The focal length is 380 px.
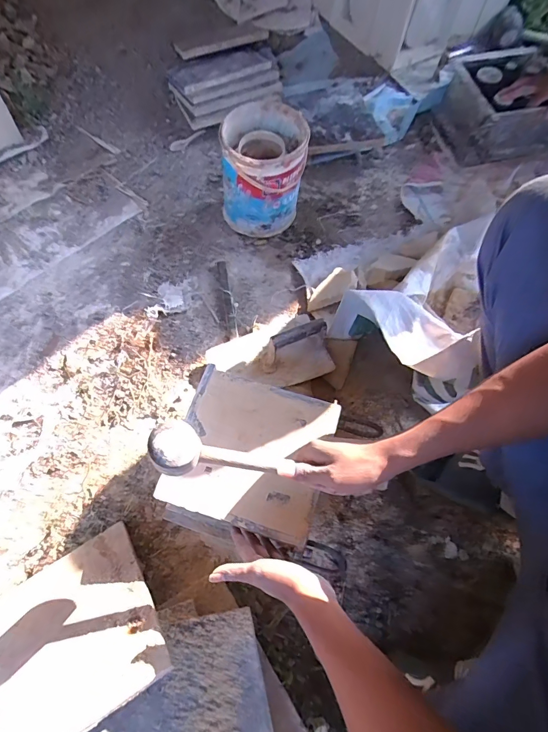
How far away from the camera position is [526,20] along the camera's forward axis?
1.488 metres

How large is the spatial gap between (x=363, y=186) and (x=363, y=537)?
2.855 ft

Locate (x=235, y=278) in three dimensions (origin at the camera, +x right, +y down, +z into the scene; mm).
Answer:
(-96, -188, 884)

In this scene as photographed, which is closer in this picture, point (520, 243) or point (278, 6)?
point (520, 243)

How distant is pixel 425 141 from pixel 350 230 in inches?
16.11

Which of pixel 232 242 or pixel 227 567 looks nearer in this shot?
pixel 227 567

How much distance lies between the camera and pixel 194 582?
1.819 ft

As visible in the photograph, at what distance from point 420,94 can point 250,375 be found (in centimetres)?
102.0

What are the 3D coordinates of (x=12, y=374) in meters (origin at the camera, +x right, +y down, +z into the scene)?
(-0.547, 0.022, 0.730)

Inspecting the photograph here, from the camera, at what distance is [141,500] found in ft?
2.065

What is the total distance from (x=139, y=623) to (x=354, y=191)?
1.072 m

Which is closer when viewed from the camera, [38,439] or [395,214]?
[38,439]

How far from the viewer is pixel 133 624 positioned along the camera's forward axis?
0.457m

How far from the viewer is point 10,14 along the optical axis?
1.295 metres

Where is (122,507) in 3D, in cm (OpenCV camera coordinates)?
(-27.4, 25.6, 61.7)

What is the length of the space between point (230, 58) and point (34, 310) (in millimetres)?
882

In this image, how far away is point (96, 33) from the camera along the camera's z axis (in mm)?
1247

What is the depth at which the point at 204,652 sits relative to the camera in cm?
46.6

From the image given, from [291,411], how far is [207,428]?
0.135 m

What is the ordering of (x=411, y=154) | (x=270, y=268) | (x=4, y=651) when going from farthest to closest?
(x=411, y=154) > (x=270, y=268) > (x=4, y=651)

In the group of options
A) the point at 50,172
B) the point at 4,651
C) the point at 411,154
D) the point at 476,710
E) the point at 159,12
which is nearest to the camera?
the point at 476,710

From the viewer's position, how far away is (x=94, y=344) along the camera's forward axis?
77.3 centimetres

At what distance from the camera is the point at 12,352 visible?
2.487 feet
